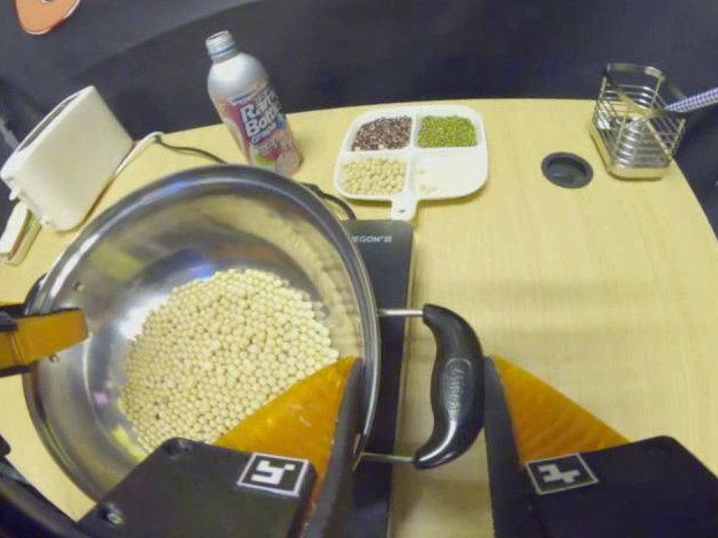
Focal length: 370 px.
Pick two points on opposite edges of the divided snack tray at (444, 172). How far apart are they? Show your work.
True size ≈ 16.5 cm
Edges: (336, 162), (487, 162)
Size in pixels = 487 − 336 = 151 px
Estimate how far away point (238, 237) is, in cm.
24.4
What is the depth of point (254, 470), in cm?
6.5
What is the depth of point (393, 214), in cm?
33.9
